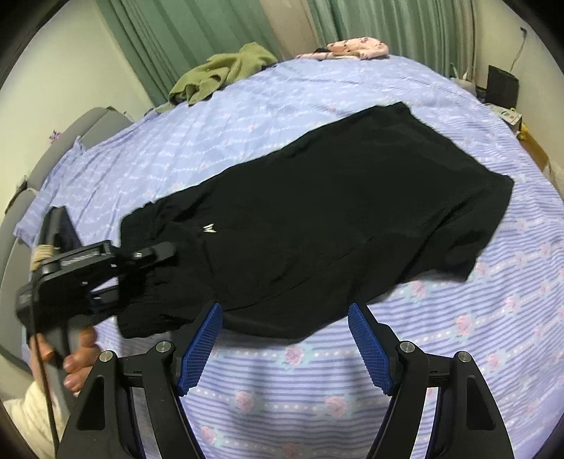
the point at (443, 130) further from lens than the point at (244, 128) No.
Range to the point at (159, 292)? Round it. 0.18 meters.
What's the camera depth reading for the point at (435, 122)? Round it. 0.31 meters.
How far do you reckon the point at (244, 128) is from the point at (322, 72)? Round it. 0.44 meters.
How far away does the point at (322, 72) sit from the point where this was shot? Round it. 0.57 meters.
